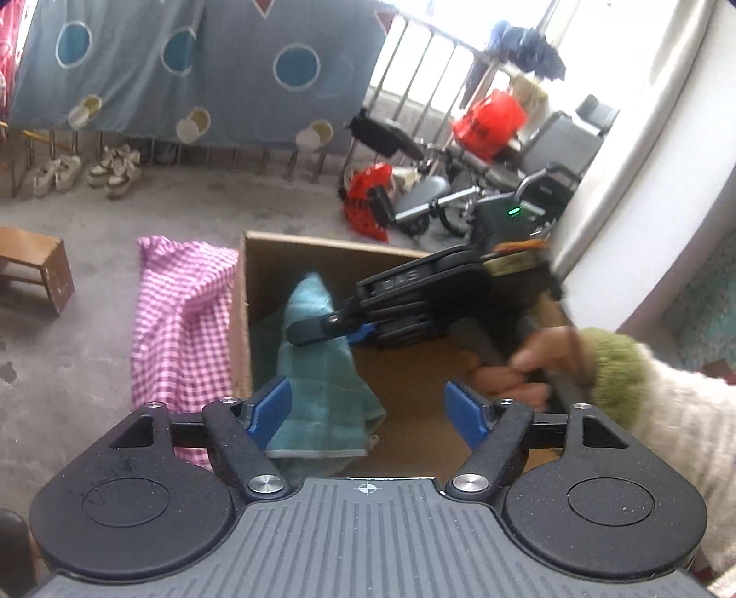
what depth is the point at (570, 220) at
102.2 centimetres
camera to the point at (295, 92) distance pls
123.4 centimetres
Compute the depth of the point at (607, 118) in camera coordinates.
112.8 centimetres
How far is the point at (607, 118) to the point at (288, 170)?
153.6 centimetres
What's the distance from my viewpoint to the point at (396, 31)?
119.1 centimetres
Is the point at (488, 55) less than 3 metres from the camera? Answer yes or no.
yes
